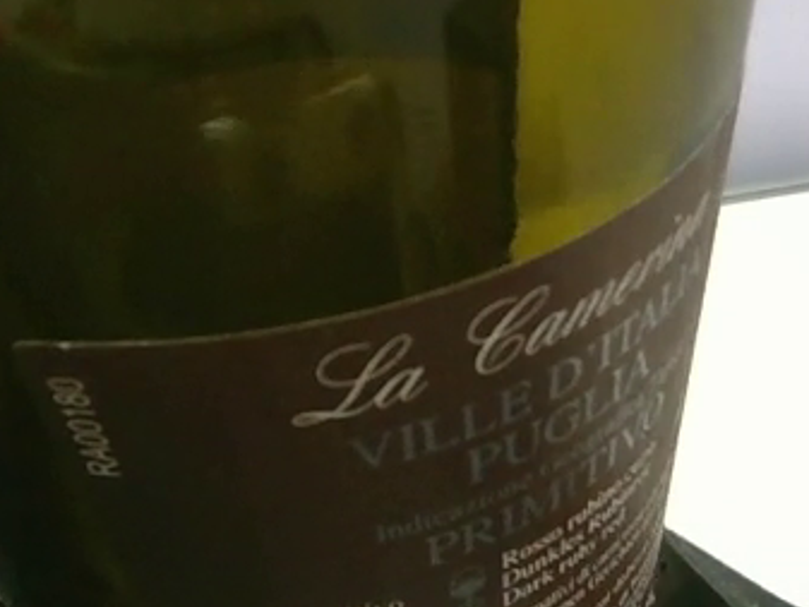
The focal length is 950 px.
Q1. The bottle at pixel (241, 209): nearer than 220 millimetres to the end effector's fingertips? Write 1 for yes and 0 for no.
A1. 1

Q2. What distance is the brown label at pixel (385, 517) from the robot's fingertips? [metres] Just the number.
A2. 0.08

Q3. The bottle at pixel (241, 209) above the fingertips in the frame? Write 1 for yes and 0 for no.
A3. 1

